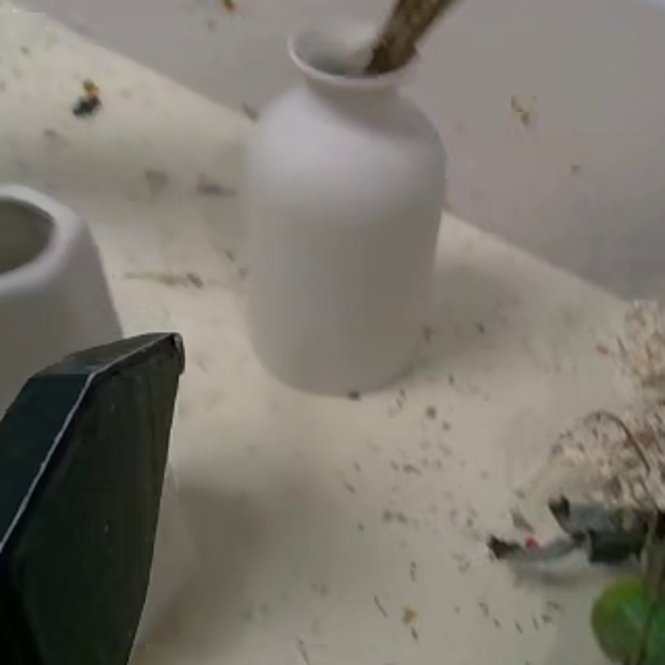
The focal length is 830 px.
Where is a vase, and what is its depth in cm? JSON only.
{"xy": [348, 163], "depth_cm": 27.9}
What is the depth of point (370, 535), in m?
0.298
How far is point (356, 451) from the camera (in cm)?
32.5
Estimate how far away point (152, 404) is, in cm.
9.2
